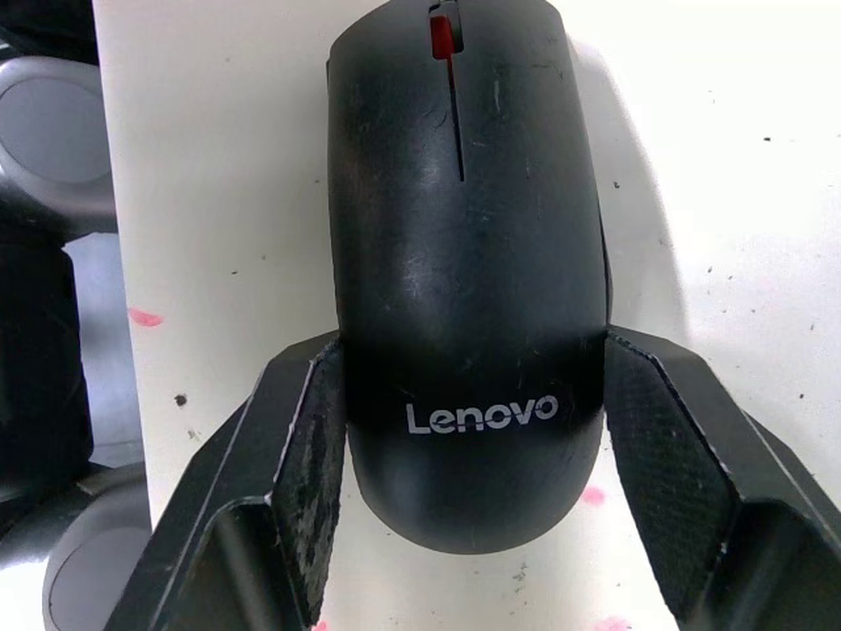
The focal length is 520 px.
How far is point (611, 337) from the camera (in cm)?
9.1
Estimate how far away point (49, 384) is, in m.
0.270
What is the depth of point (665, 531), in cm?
7.0
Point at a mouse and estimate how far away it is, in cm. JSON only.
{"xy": [471, 270], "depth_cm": 8.6}
